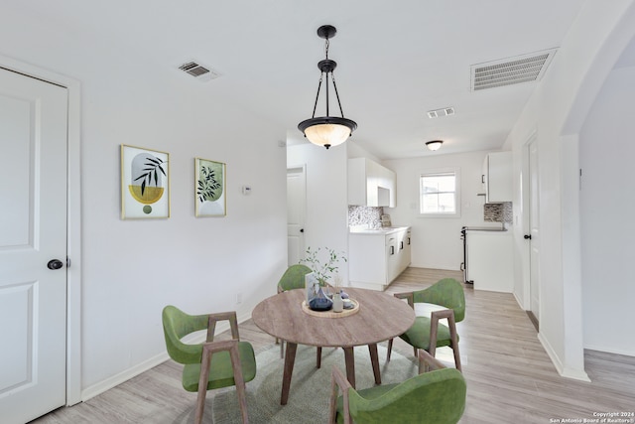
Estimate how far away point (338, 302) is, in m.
1.865
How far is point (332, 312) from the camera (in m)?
1.844
